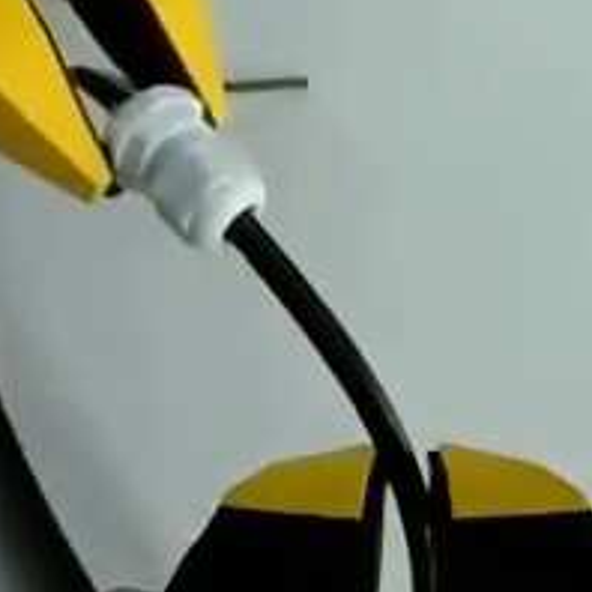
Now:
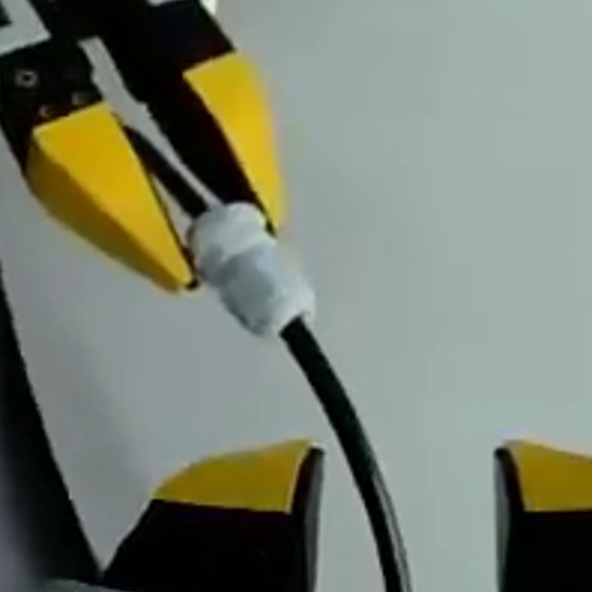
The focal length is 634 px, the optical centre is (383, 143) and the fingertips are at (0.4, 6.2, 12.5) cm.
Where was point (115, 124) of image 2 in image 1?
out of view
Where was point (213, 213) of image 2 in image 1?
[136, 100]
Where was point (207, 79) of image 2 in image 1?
out of view
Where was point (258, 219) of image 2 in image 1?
[192, 104]
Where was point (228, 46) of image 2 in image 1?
out of view
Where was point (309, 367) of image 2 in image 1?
[271, 275]
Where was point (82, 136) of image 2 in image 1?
out of view
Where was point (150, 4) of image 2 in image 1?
out of view
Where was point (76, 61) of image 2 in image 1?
out of view
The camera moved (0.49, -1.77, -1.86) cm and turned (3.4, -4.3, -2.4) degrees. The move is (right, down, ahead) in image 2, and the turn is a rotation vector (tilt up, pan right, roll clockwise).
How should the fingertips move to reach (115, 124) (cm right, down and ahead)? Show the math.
Same point in image 1: out of view, so can't triangulate
Depth ≈ 13.8 cm
Right of the camera ≈ -6.3 cm
Down from the camera ≈ -0.5 cm
From the fingertips = (right, down, depth) - fingertips = (-6.3, -0.5, 13.8) - (0.4, 6.2, 12.5) = (-6.7, -6.7, 1.3) cm
Between the fingers? no
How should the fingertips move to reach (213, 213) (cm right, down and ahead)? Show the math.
Same point in image 1: (136, 100)
Lens distortion: noticeable, but triangulation still works here
With the camera's turn undone = (136, 100) rotated by (-3.4, 4.3, 2.4) degrees = (191, 129)
Shift in y = 129 - 213 = -84 px
Pixels from centre = 129 - 143 = -14 px
Depth = (focal length * move down - pixels from centre * move ahead) / shift = (634 * (-1.77) - (-14) * (-1.86)) / (-84) = (-1122.18 - 26.04) / (-84) = -1148.22 / (-84) = 13.7 cm
Right of the camera ≈ -3.8 cm
Down from the camera ≈ 1.6 cm
From the fingertips = (right, down, depth) - fingertips = (-3.8, 1.6, 13.7) - (0.4, 6.2, 12.5) = (-4.2, -4.6, 1.2) cm
Between the fingers? no
